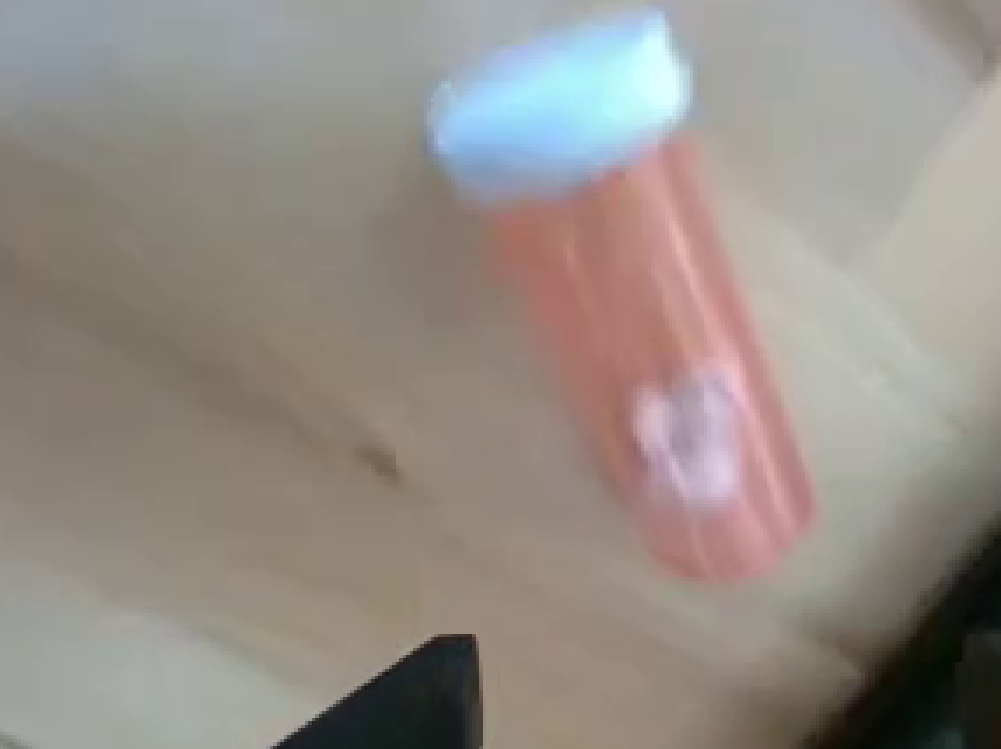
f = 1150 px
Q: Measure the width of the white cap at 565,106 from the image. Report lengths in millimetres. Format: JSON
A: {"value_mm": 17}
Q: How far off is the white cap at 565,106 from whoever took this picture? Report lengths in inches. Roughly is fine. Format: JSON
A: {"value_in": 5}
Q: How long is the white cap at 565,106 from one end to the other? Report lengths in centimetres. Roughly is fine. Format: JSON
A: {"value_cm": 3}
